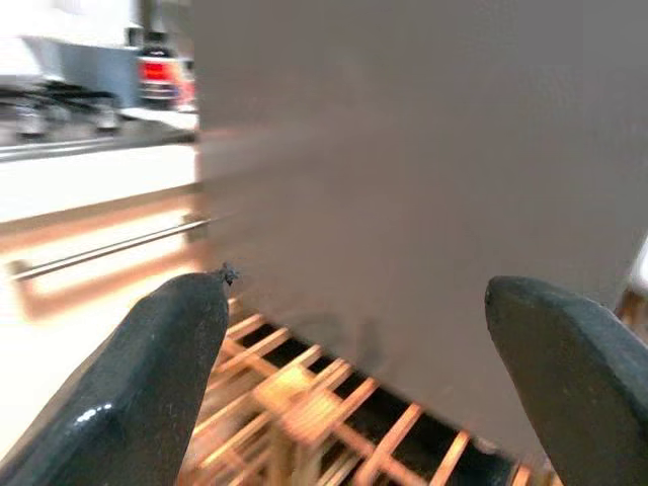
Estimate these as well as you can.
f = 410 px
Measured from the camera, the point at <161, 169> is 47.5 cm away.
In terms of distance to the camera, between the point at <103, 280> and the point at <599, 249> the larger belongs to the point at <103, 280>.
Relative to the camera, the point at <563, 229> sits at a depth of 24.1 cm.
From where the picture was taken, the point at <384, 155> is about 29.6 cm away.
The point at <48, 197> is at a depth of 38.9 cm.
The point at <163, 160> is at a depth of 48.8 cm.
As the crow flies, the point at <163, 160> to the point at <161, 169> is 1.9 cm.
